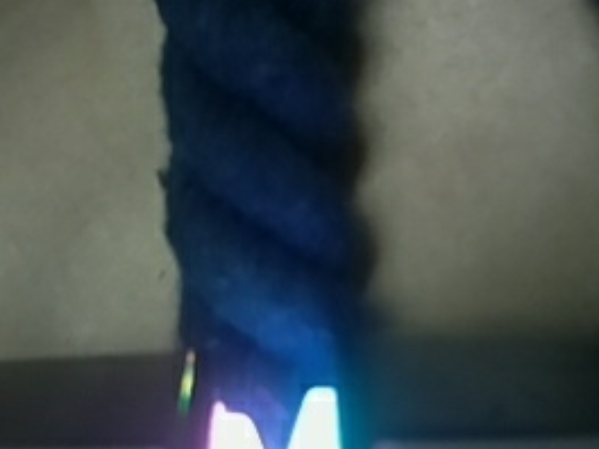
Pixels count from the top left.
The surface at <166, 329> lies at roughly 7.6 cm from the camera.
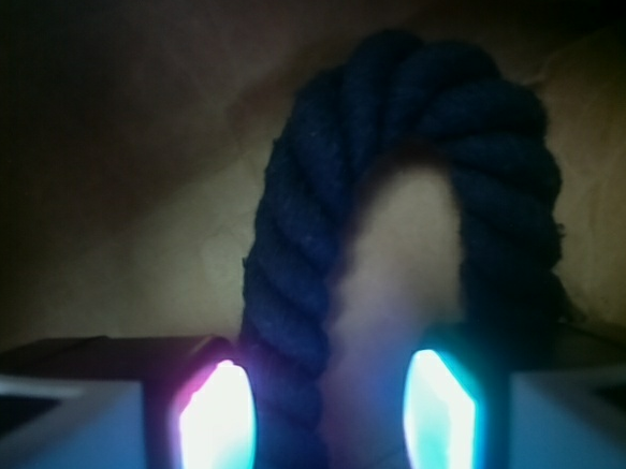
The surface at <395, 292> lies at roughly 7.0 cm from the camera.
